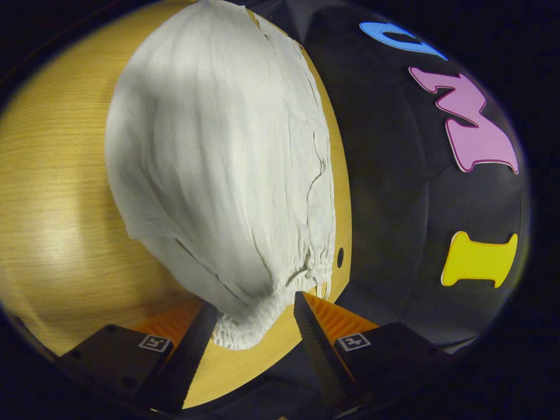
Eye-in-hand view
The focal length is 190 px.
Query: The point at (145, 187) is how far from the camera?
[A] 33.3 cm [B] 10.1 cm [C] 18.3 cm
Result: B
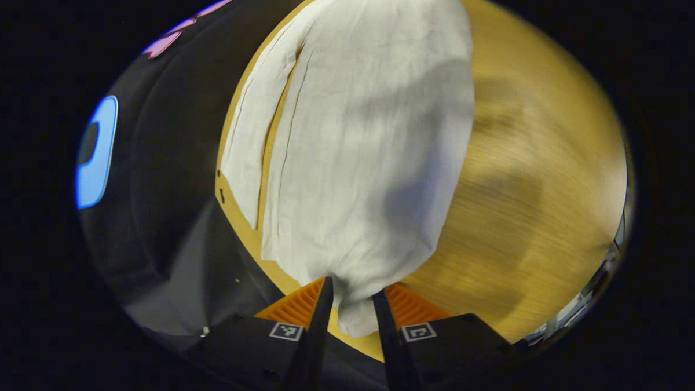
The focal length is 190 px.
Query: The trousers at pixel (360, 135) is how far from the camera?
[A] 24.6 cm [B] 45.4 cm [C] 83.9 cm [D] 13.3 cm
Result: D
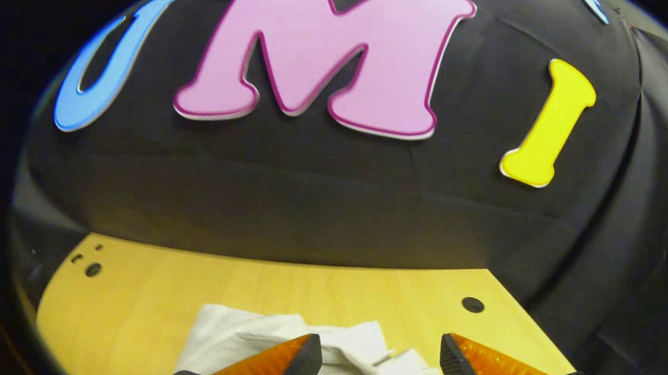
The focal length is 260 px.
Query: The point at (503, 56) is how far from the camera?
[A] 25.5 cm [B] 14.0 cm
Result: A
